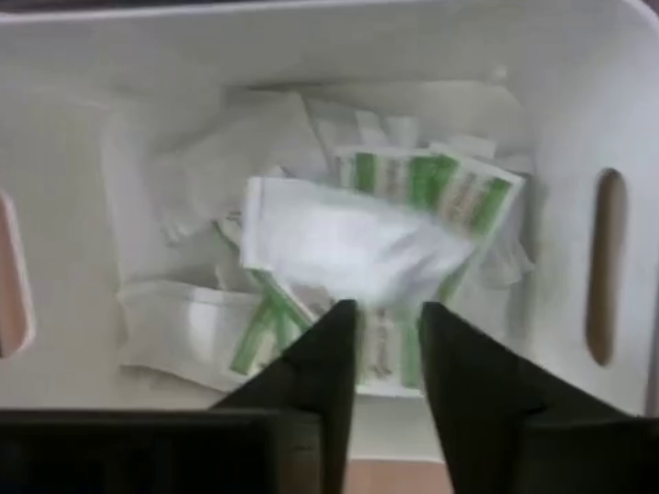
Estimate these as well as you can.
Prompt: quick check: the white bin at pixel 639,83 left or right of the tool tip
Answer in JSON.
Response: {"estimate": "right"}

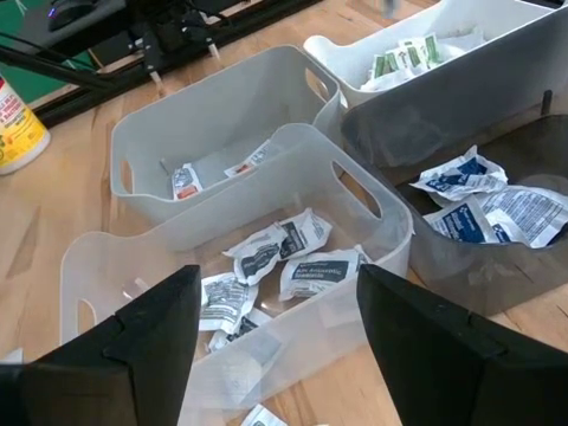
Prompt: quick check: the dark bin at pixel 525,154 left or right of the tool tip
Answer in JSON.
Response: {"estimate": "right"}

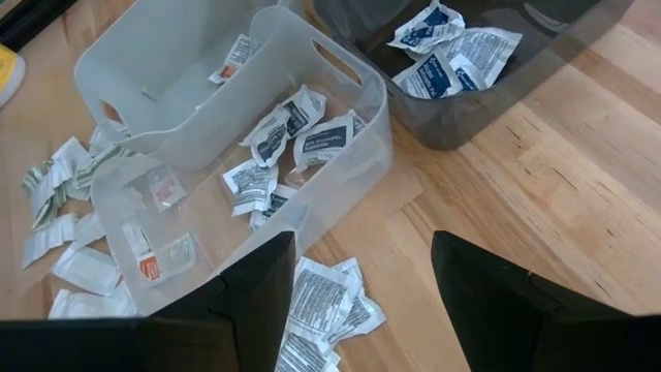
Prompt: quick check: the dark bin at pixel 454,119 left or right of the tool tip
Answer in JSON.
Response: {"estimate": "right"}

